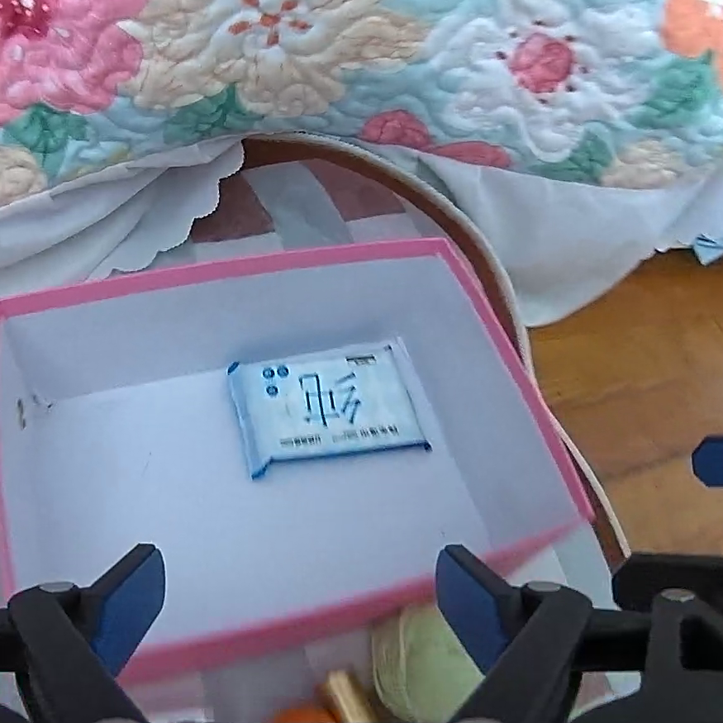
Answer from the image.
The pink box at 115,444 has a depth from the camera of 39.8 cm.
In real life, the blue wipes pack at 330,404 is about 12.1 cm long.
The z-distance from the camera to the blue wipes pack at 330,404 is 41.4 cm.
